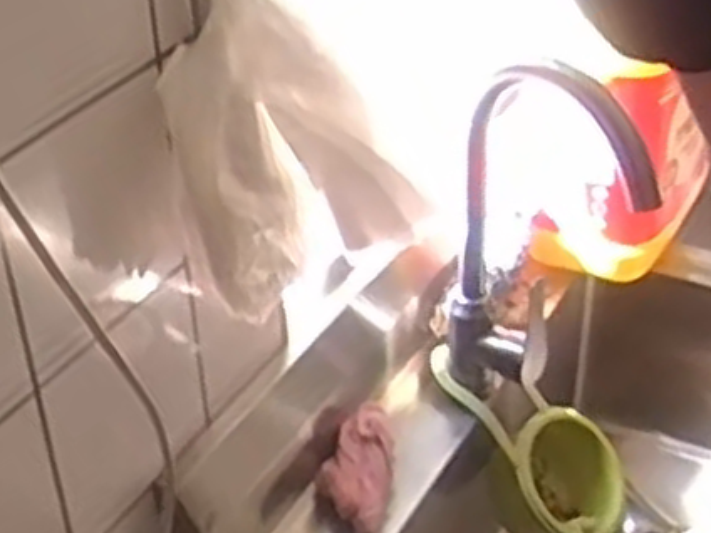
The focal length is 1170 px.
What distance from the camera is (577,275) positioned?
3.854 ft

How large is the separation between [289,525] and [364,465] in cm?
7.6

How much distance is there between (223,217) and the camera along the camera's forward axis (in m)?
0.693

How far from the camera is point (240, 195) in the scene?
27.53 inches

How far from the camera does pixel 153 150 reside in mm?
739

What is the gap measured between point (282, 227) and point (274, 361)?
0.214 metres

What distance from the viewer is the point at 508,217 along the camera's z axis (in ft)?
3.679

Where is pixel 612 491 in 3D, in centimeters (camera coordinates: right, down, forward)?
(22.5, 19.7, 105.0)

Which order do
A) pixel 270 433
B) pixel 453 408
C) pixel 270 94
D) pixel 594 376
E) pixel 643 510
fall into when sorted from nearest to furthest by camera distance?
pixel 270 94 → pixel 453 408 → pixel 643 510 → pixel 594 376 → pixel 270 433

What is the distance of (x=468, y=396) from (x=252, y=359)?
20.2 centimetres

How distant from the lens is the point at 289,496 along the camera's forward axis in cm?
94.3

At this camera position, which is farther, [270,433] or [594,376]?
[270,433]

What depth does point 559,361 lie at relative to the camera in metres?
1.266

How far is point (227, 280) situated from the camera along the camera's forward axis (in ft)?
2.372

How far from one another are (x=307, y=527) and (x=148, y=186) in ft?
1.036

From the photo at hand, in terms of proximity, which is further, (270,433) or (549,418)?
(270,433)

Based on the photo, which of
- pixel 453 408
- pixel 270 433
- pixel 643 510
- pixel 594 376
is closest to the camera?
pixel 453 408

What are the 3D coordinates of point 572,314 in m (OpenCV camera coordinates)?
(0.222, 0.049, 1.217)

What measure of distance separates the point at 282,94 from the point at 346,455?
35.6 cm

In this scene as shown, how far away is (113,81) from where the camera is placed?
0.710 metres

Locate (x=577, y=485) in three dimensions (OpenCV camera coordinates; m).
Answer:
(0.197, 0.194, 1.063)

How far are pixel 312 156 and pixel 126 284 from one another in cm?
17.7

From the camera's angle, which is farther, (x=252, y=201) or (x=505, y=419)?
(x=505, y=419)
